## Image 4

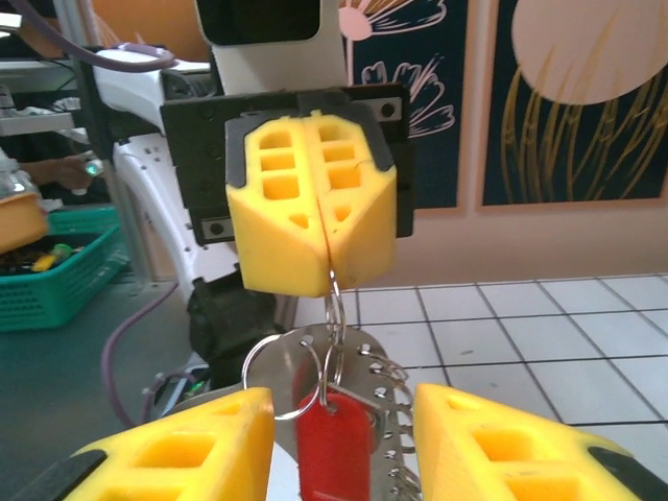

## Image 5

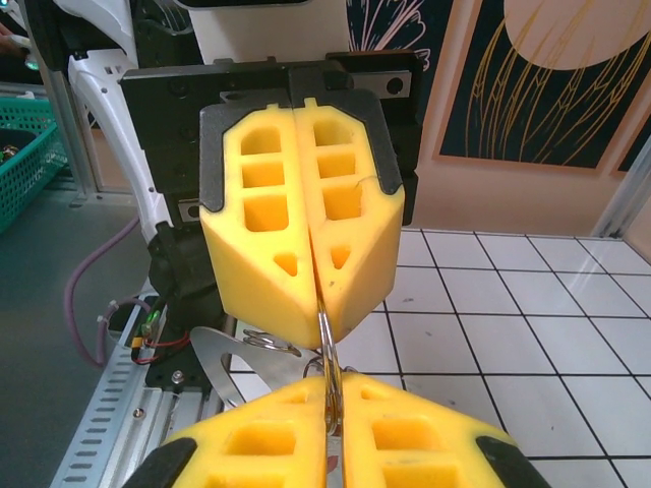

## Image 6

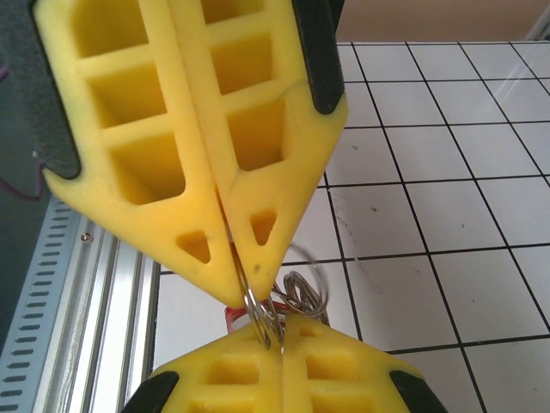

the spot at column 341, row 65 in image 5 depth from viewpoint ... 13.6 cm
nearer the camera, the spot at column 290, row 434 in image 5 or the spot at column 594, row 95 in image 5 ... the spot at column 290, row 434 in image 5
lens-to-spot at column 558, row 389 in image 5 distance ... 47.4 cm
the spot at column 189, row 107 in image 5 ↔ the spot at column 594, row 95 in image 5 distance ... 76.7 cm
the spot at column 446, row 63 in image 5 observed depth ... 63.1 cm
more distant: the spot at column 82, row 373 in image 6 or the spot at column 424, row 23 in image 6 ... the spot at column 424, row 23 in image 6
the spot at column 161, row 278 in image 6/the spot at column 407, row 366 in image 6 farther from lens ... the spot at column 161, row 278 in image 6
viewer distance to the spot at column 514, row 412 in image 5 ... 44.5 cm
